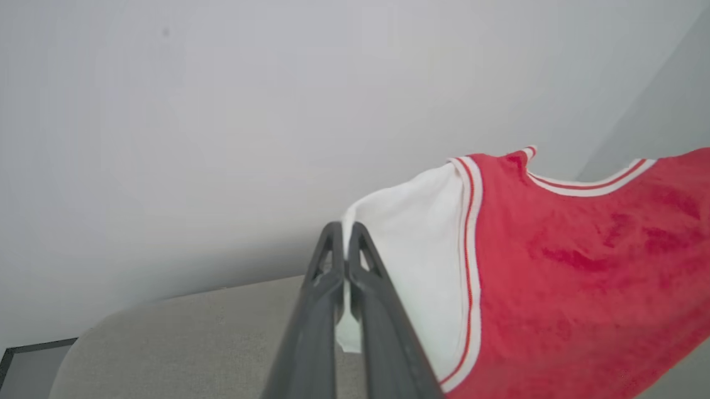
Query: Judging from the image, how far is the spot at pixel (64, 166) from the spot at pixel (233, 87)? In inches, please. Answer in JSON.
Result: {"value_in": 9.6}
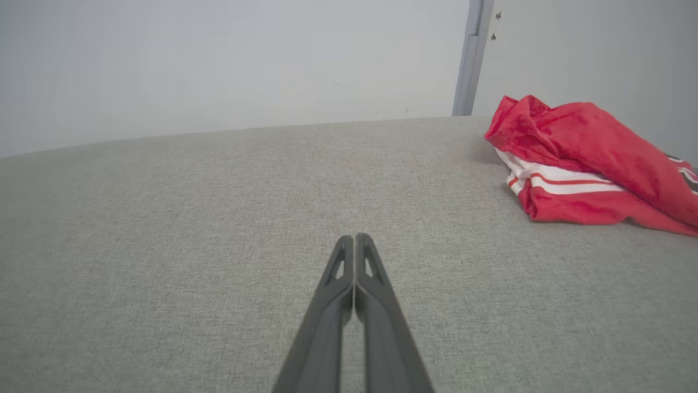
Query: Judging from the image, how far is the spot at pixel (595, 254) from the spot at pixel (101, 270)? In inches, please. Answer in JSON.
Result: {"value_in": 15.3}
